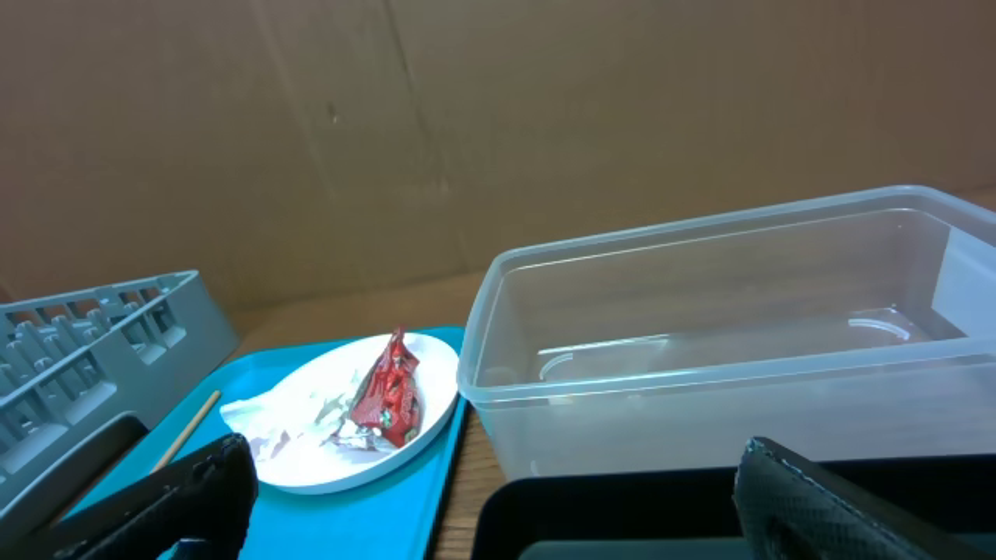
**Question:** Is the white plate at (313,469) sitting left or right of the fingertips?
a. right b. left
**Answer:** b

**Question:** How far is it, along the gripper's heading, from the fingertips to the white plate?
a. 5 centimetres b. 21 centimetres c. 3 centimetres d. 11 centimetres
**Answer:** b

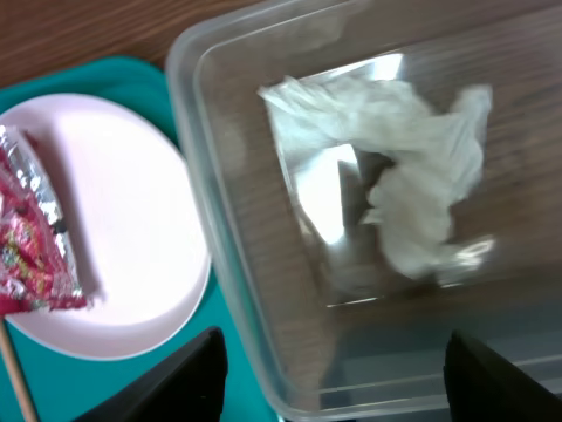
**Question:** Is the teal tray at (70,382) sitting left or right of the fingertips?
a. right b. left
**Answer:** b

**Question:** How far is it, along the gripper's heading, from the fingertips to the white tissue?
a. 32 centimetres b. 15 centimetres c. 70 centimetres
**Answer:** b

